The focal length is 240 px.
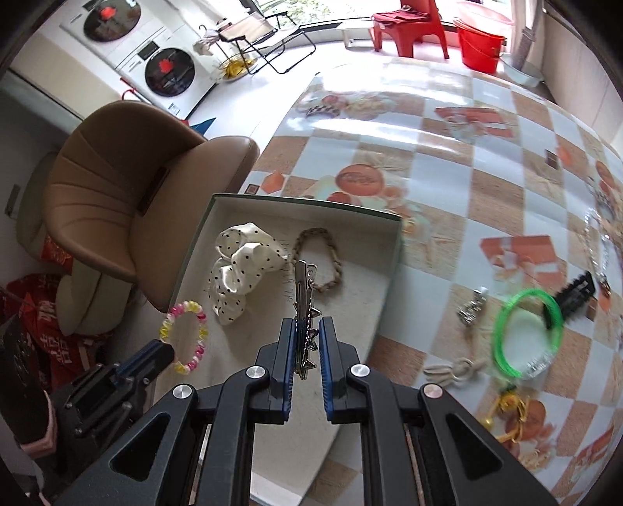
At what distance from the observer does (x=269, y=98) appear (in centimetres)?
127.7

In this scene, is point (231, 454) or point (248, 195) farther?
point (248, 195)

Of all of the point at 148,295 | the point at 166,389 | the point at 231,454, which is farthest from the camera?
the point at 148,295

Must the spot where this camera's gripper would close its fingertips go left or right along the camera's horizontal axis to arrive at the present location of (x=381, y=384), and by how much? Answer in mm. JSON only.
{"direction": "right", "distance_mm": 25}

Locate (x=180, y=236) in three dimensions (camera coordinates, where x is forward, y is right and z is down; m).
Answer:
(0.497, -0.288, -0.067)

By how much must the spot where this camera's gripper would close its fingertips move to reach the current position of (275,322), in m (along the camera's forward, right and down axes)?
(0.089, -0.029, 0.016)

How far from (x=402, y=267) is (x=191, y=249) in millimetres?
219

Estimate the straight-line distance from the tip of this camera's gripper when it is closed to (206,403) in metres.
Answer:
0.073

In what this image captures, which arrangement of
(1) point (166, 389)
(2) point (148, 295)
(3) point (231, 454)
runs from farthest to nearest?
1. (2) point (148, 295)
2. (1) point (166, 389)
3. (3) point (231, 454)

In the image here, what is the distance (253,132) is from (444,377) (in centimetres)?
142.7

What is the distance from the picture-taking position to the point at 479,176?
184mm

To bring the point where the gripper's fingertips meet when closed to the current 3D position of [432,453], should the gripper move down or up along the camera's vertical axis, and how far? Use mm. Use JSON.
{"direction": "down", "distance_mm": 16}

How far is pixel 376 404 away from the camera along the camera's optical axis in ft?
0.203

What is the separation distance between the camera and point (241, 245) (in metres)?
0.201

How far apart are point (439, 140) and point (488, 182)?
0.073 metres

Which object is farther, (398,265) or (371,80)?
(371,80)

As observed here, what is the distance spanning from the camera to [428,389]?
0.217 feet

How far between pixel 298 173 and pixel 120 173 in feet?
2.398

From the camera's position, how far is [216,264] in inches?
9.14

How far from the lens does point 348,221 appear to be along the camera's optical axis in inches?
8.12

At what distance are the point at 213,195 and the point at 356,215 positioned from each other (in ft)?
0.537

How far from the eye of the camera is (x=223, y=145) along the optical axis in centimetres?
54.1

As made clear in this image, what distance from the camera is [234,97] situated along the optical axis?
1460 millimetres

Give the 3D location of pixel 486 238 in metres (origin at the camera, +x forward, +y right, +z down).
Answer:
(0.171, 0.164, -0.025)

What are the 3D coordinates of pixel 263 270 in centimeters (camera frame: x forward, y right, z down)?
(20.0, -3.5, 0.4)

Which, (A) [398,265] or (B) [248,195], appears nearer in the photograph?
(A) [398,265]

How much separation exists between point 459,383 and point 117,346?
177.4 cm
